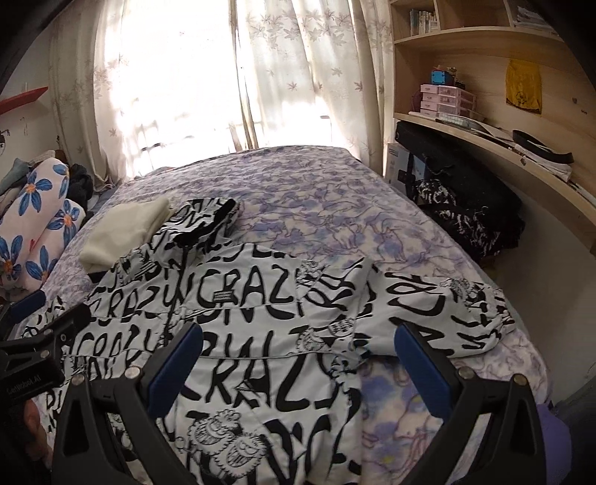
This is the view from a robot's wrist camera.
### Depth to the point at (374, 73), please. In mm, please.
Depth: 935mm.

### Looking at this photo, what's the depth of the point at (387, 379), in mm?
268mm, roughly.

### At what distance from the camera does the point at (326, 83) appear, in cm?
Maybe 103.9cm.

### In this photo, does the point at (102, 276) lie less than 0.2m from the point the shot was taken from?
No

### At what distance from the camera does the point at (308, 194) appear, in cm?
Close to 72.6cm.

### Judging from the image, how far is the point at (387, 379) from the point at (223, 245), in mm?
They're about 456mm apart.

